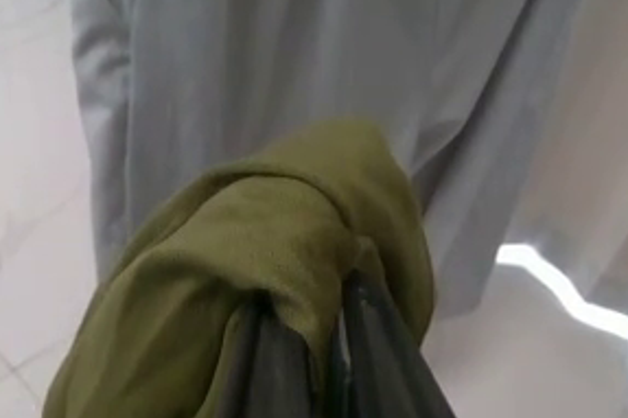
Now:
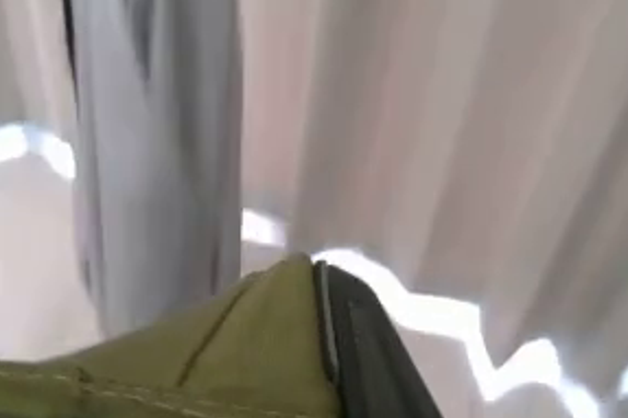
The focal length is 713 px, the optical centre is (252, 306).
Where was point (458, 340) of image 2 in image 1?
[621, 354]
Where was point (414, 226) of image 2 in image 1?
[608, 226]
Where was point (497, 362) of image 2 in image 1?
out of view
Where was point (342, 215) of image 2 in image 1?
[534, 198]
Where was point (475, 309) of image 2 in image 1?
out of view
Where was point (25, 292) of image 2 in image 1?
hidden
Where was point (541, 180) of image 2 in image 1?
out of view
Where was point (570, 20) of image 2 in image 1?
out of view
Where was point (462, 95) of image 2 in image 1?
out of view
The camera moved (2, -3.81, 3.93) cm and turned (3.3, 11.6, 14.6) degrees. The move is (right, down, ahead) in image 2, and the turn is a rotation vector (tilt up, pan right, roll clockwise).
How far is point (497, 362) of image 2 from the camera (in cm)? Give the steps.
In image 1: out of view, so can't triangulate
Estimated depth ≈ 123.2 cm
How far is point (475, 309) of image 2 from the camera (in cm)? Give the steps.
In image 1: out of view, so can't triangulate
Estimated depth ≈ 125.0 cm
